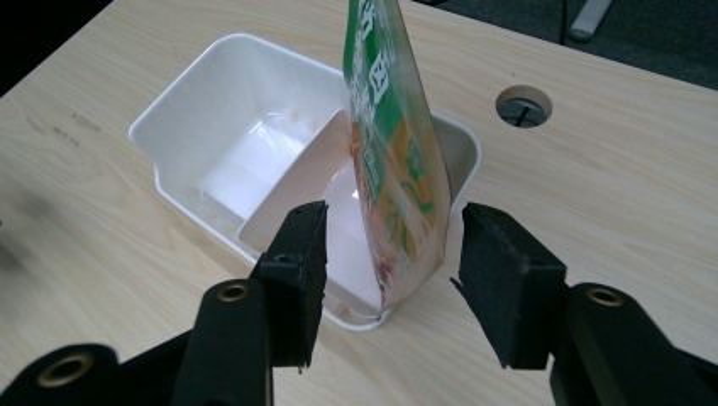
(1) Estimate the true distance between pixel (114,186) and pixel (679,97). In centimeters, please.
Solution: 53.9 cm
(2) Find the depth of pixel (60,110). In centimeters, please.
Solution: 43.3 cm
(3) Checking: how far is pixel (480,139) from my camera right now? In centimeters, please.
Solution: 33.3 cm
